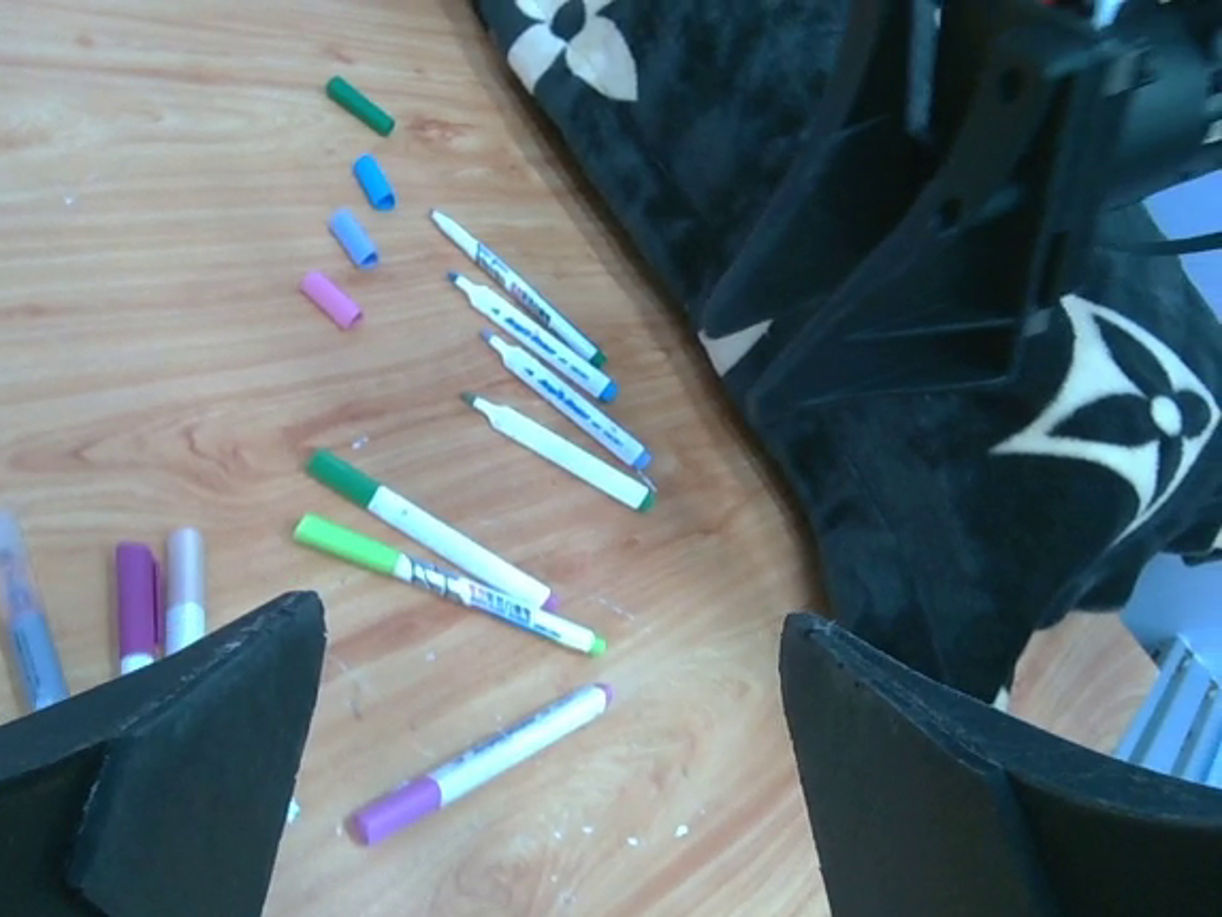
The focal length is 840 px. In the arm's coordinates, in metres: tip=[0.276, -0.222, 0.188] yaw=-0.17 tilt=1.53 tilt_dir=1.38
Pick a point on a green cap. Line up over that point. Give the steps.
Green cap: at (314, 532)
Where the gripper would land: (304, 858)
Offset right in the image ≈ -0.024 m
Offset up in the image ≈ 0.117 m
Image right, in the arm's axes = (cos(yaw), sin(yaw)) = (cos(-0.17), sin(-0.17)) = (0.986, -0.169)
Image up, in the arm's axes = (-sin(yaw), cos(yaw)) = (0.169, 0.986)
Move = offset right × image right + offset up × image up = -0.024 × (0.986, -0.169) + 0.117 × (0.169, 0.986) = (-0.004, 0.119) m
New position = tip + move = (0.276, -0.222) + (-0.004, 0.119) = (0.272, -0.103) m
Distance to move = √((-0.004)² + 0.119²) = 0.119 m
Lined up before moving (within 0.02 m)? 0.119 ≥ 0.02, so no
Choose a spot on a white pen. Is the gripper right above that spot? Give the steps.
White pen: at (470, 246)
Where the gripper would land: (304, 858)
Offset right in the image ≈ 0.020 m
Offset up in the image ≈ 0.331 m
Image right, in the arm's axes = (cos(yaw), sin(yaw)) = (cos(-0.17), sin(-0.17)) = (0.986, -0.169)
Image up, in the arm's axes = (-sin(yaw), cos(yaw)) = (0.169, 0.986)
Move = offset right × image right + offset up × image up = 0.020 × (0.986, -0.169) + 0.331 × (0.169, 0.986) = (0.076, 0.323) m
New position = tip + move = (0.276, -0.222) + (0.076, 0.323) = (0.352, 0.101) m
Distance to move = √(0.076² + 0.323²) = 0.332 m
Lined up (within 0.02 m)? 0.332 ≥ 0.02, so no
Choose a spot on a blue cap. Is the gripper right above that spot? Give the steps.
Blue cap: at (372, 175)
Where the gripper would land: (304, 858)
Offset right in the image ≈ -0.041 m, after correcting for the viewing angle (in raw pixels, the point is right of the landing spot)
Offset up in the image ≈ 0.348 m
Image right, in the arm's axes = (cos(yaw), sin(yaw)) = (cos(-0.17), sin(-0.17)) = (0.986, -0.169)
Image up, in the arm's axes = (-sin(yaw), cos(yaw)) = (0.169, 0.986)
Move = offset right × image right + offset up × image up = -0.041 × (0.986, -0.169) + 0.348 × (0.169, 0.986) = (0.018, 0.350) m
New position = tip + move = (0.276, -0.222) + (0.018, 0.350) = (0.294, 0.128) m
Distance to move = √(0.018² + 0.350²) = 0.350 m
Lined up (within 0.02 m)? 0.350 ≥ 0.02, so no
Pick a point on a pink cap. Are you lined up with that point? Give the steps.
Pink cap: at (318, 288)
Where the gripper would land: (304, 858)
Offset right in the image ≈ -0.050 m
Offset up in the image ≈ 0.249 m
Image right, in the arm's axes = (cos(yaw), sin(yaw)) = (cos(-0.17), sin(-0.17)) = (0.986, -0.169)
Image up, in the arm's axes = (-sin(yaw), cos(yaw)) = (0.169, 0.986)
Move = offset right × image right + offset up × image up = -0.050 × (0.986, -0.169) + 0.249 × (0.169, 0.986) = (-0.007, 0.254) m
New position = tip + move = (0.276, -0.222) + (-0.007, 0.254) = (0.269, 0.032) m
Distance to move = √((-0.007)² + 0.254²) = 0.254 m
Lined up (within 0.02 m)? 0.254 ≥ 0.02, so no
